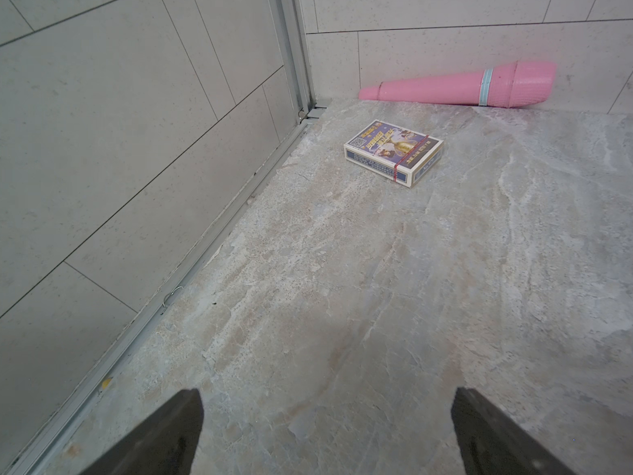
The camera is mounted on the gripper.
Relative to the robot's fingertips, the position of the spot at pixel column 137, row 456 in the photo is lower.
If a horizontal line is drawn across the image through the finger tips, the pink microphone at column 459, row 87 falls above it.
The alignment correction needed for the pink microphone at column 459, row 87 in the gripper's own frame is 0.160 m right and 0.097 m up.
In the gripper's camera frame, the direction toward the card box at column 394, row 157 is up.
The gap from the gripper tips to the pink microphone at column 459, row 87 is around 0.364 m.
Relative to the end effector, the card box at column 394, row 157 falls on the right.
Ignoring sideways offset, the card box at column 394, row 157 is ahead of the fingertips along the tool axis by 0.216 m.
